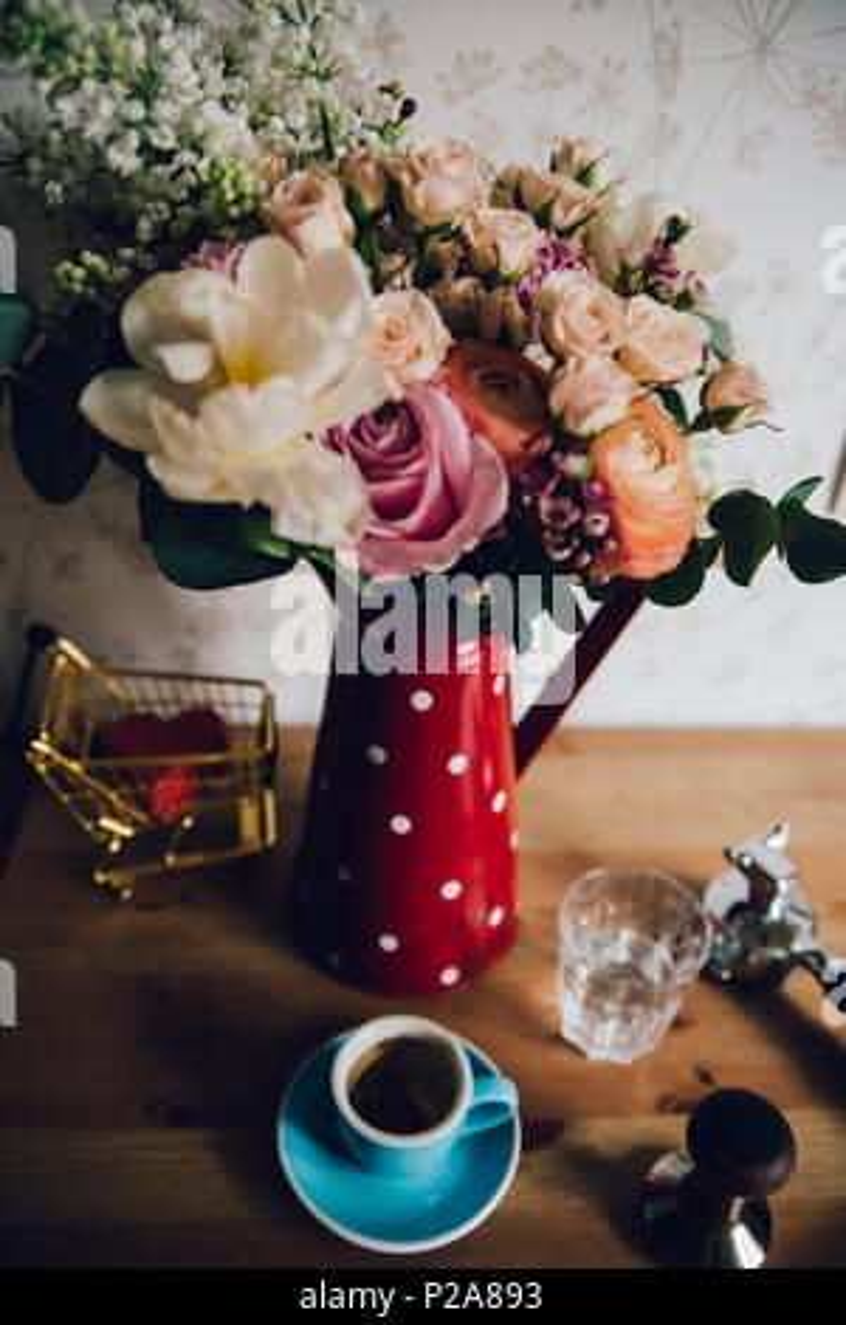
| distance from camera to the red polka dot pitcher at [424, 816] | 0.55 m |
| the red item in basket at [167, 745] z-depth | 0.69 m |
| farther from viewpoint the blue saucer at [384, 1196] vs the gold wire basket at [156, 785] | the gold wire basket |
